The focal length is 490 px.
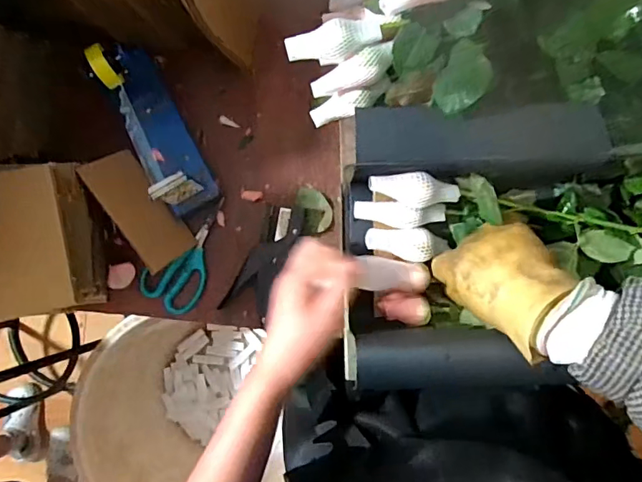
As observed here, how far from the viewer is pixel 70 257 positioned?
48.7cm

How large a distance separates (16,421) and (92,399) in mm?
472

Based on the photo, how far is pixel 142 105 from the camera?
574mm

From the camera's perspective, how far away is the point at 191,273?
60.1 cm

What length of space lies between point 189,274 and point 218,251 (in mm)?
45

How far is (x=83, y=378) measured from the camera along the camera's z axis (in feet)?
3.530

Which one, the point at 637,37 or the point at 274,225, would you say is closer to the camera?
the point at 637,37

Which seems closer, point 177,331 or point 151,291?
point 151,291

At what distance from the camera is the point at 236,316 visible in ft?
1.995

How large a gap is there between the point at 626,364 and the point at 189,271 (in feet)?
1.486

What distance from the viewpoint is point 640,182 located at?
0.480 metres

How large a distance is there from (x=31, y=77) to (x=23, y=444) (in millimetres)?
1210

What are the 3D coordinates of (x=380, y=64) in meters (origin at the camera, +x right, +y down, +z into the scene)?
(0.055, -0.166, 0.467)

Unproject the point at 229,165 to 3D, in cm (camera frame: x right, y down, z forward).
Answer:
(-11.5, -9.4, 61.0)

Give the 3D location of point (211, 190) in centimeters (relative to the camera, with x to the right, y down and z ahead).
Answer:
(-13.0, -5.9, 57.9)

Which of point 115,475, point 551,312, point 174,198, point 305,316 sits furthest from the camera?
point 115,475

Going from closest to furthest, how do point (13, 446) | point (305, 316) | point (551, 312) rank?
point (551, 312), point (305, 316), point (13, 446)

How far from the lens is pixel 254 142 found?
0.608 meters

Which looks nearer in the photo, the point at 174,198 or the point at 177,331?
the point at 174,198

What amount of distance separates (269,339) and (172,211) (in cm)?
23.8

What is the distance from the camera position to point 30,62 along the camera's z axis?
1.832ft

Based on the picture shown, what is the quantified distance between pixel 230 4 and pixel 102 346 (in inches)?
31.02

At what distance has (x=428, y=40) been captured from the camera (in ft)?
1.533
